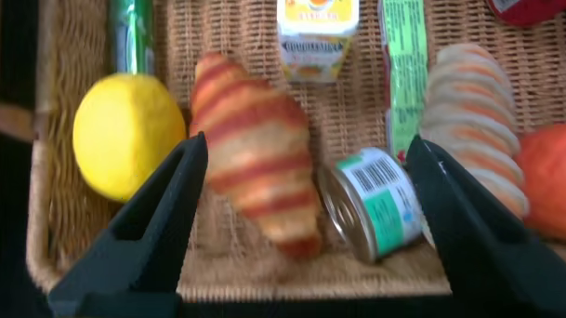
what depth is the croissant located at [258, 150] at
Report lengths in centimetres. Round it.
18 cm

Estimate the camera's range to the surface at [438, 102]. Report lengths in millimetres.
183 mm

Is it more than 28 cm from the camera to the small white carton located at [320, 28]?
No

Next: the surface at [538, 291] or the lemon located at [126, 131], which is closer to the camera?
The surface at [538, 291]

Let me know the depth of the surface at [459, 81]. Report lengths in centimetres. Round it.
18 cm

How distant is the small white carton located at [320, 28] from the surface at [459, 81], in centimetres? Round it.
10 cm

